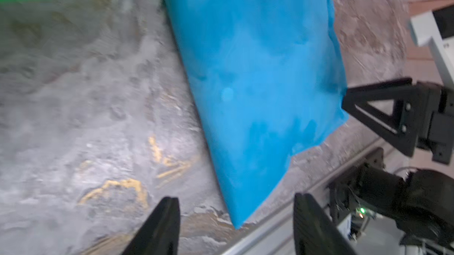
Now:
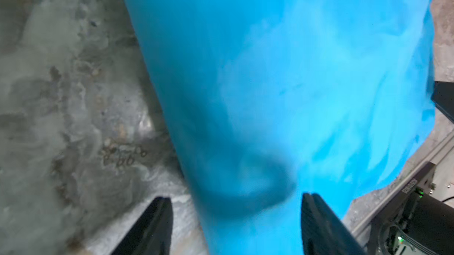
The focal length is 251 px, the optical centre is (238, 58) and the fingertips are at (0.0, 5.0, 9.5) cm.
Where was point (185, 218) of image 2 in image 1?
[198, 140]
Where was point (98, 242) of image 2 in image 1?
[161, 143]
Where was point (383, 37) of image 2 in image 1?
[292, 45]
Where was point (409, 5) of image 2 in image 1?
[307, 28]
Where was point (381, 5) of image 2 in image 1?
[287, 29]
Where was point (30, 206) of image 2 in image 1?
[137, 116]
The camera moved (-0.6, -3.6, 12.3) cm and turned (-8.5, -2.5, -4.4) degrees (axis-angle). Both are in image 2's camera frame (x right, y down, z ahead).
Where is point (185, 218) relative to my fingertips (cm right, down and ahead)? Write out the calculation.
Same point in image 1: (198, 140)
Lens distortion: small
Without the rotation = (198, 140) rotated by (8.5, 2.5, 4.4) degrees = (206, 97)
Shift in y = 97 - 218 = -121 px
Pixels from centre = 97 - 58 = 39 px
Depth = (focal length * move down - pixels from centre * move ahead) / shift = (251 * (-3.6) - 39 * 12.3) / (-121) = (-903.6 - 479.7) / (-121) = -1383.3 / (-121) = 11.4 cm
Right of the camera: about -2.4 cm
Down from the camera: about 6.8 cm
Offset = (right, down, depth) - fingertips = (-2.4, 6.8, 11.4) - (0.0, 5.0, 9.5) = (-2.4, 1.8, 1.9) cm
If I closed now, would that point be between the fingertips? no
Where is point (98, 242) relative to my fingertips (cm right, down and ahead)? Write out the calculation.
Same point in image 1: (161, 143)
Lens distortion: small
Without the rotation = (161, 143) rotated by (8.5, 2.5, 4.4) degrees = (171, 97)
Shift in y = 97 - 242 = -145 px
Pixels from centre = 97 - 58 = 39 px
Depth = (focal length * move down - pixels from centre * move ahead) / shift = (251 * (-3.6) - 39 * 12.3) / (-145) = (-903.6 - 479.7) / (-145) = -1383.3 / (-145) = 9.5 cm
Right of the camera: about -5.3 cm
Down from the camera: about 6.6 cm
Offset = (right, down, depth) - fingertips = (-5.3, 6.6, 9.5) - (0.0, 5.0, 9.5) = (-5.3, 1.6, 0.0) cm
If I closed now, would that point be between the fingertips? no
